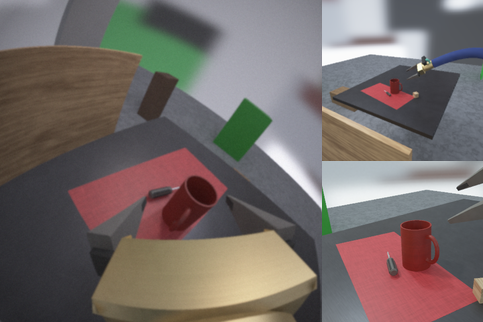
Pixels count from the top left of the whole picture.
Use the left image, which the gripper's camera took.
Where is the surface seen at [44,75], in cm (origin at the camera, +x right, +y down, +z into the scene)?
(-38.2, -26.9, 37.7)

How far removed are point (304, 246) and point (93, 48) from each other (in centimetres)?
119.3

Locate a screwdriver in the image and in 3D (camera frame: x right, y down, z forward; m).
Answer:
[160,192], at (-0.001, 0.073, 0.371)

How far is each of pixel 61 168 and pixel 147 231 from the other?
0.776 ft

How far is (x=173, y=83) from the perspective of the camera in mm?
2118

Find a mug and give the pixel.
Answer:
(186, 201)

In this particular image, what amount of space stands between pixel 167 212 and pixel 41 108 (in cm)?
54.3

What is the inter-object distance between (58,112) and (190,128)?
2.49 metres

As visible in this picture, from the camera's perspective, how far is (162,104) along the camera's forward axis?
7.649ft

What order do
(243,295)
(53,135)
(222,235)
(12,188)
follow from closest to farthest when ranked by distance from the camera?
1. (243,295)
2. (12,188)
3. (222,235)
4. (53,135)

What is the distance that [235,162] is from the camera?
2.61 meters

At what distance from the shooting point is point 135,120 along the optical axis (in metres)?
2.22

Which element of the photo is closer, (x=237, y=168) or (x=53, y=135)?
(x=53, y=135)

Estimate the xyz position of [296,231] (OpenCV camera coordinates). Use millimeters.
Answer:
(610, 331, 505)

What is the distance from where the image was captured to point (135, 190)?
0.37m

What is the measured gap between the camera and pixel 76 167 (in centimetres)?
34.5

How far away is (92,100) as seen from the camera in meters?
0.65

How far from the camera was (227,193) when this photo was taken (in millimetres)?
505
